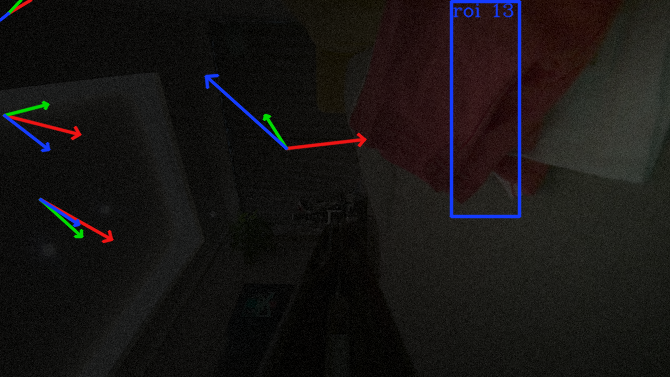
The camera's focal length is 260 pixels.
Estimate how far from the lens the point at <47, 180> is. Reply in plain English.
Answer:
Its depth is about 1338 mm.
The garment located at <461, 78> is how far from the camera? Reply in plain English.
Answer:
About 140 mm.
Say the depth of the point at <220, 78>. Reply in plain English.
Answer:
It's 3251 mm away.
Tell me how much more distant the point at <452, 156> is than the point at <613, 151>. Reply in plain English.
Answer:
by 43 mm
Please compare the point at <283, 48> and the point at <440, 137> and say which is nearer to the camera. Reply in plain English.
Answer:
The point at <440, 137> sits closer.
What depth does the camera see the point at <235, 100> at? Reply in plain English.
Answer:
Roughly 3399 mm from the viewpoint.
